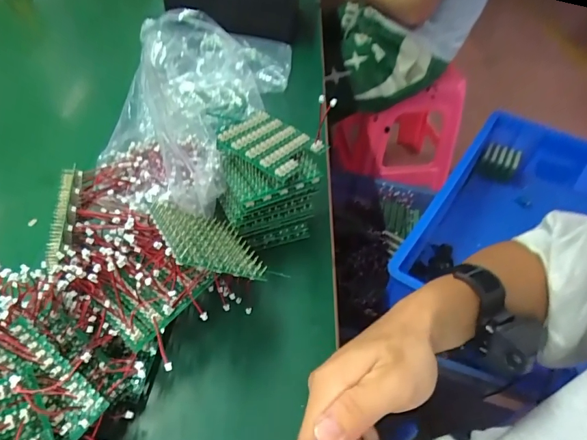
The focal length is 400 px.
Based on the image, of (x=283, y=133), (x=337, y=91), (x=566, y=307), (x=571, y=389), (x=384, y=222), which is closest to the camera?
(x=571, y=389)

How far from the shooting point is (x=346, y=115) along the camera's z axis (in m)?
1.27

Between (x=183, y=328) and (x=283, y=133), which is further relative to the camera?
(x=283, y=133)

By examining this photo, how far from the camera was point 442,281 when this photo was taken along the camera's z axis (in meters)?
0.33

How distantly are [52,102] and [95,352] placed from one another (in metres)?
1.30

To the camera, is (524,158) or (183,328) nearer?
(183,328)

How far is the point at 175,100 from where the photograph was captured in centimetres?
60.5

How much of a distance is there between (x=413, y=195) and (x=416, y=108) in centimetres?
41.2

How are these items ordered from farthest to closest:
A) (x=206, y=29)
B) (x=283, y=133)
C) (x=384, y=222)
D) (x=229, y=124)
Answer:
(x=384, y=222), (x=206, y=29), (x=229, y=124), (x=283, y=133)

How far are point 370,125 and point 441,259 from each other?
63.2 cm

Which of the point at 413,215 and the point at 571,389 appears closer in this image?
the point at 571,389

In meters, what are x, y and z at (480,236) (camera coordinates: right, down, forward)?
(0.467, 0.042, 1.006)

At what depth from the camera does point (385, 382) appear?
9.03 inches

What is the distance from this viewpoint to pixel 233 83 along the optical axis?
629 millimetres

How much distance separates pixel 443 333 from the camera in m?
0.30

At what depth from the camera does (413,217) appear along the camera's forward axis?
1.10m

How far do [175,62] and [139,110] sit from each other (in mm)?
289

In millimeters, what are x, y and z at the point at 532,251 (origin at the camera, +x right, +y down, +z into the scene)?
(220, 29, 369)

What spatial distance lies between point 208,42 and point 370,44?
2.235ft

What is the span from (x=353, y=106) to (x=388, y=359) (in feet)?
3.69

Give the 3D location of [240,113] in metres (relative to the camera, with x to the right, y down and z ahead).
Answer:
(-0.077, -0.155, 0.585)

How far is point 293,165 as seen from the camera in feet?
1.26

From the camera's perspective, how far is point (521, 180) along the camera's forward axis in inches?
43.28
